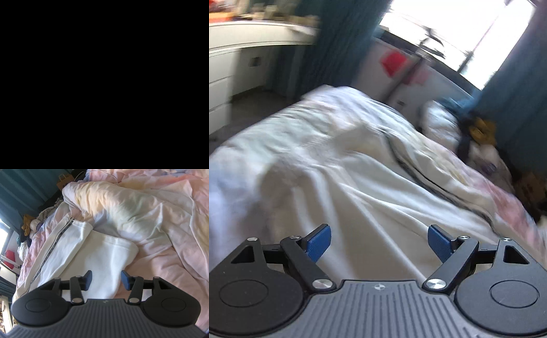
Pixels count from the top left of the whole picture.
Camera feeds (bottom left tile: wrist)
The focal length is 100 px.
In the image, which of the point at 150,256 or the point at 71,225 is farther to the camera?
the point at 71,225

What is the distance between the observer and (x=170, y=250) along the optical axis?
0.547 feet

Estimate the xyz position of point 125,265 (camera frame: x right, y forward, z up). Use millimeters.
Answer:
(40, 202, -32)

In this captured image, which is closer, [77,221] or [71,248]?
[71,248]

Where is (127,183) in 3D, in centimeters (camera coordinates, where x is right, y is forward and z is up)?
(8.9, 33.8, 28.7)

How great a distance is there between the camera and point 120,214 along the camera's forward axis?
24.0 cm

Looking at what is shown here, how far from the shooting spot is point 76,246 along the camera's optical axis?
0.310m

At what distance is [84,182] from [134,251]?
62.0 centimetres

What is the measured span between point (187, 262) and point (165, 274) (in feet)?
0.183

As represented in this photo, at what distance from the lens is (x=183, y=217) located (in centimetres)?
16.8

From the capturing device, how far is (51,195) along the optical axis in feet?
4.093

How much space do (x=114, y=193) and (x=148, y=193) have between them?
117 millimetres

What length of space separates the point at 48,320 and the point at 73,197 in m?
0.538

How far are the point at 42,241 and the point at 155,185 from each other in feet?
2.041

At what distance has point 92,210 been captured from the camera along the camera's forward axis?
0.337 metres

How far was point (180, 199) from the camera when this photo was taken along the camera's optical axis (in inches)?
7.49

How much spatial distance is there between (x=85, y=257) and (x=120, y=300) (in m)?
0.241

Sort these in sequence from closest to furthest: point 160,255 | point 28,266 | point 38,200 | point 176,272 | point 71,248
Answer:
point 176,272, point 160,255, point 71,248, point 28,266, point 38,200

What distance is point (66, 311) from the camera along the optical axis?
45 millimetres

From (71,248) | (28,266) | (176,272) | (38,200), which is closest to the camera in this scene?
(176,272)

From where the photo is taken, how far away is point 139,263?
7.72 inches

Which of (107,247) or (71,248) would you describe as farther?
(71,248)

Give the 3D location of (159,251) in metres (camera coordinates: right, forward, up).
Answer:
(0.105, 0.175, -0.004)
